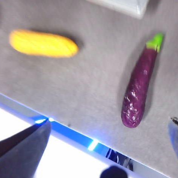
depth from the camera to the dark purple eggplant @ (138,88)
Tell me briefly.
Roughly 28.9 centimetres from the viewpoint.
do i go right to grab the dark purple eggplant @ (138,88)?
yes
